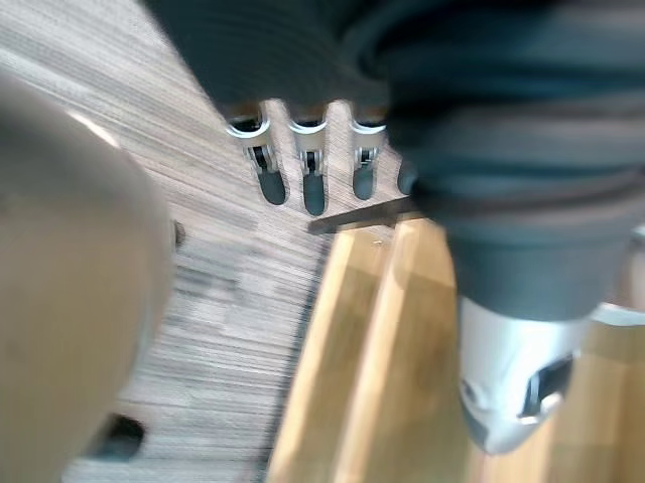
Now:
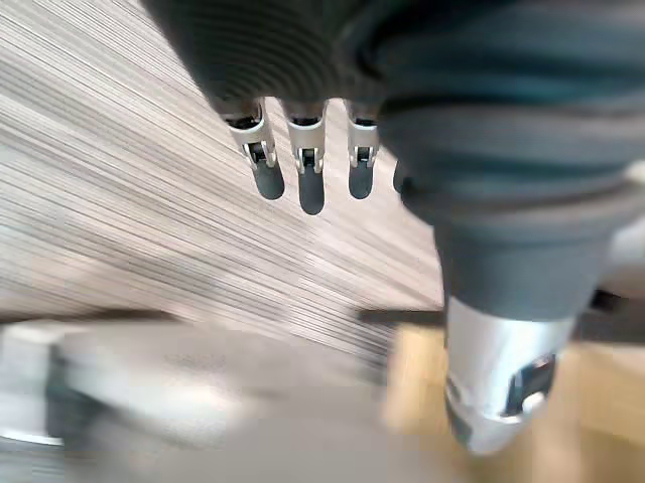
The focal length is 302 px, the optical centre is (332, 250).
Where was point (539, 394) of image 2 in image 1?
on the gripper
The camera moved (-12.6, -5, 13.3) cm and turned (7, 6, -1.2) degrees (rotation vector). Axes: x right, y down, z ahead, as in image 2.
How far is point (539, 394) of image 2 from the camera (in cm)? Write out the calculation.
Match in image 1: it moves with the camera, so can't triangulate
Depth by eye ~ 6.5 cm
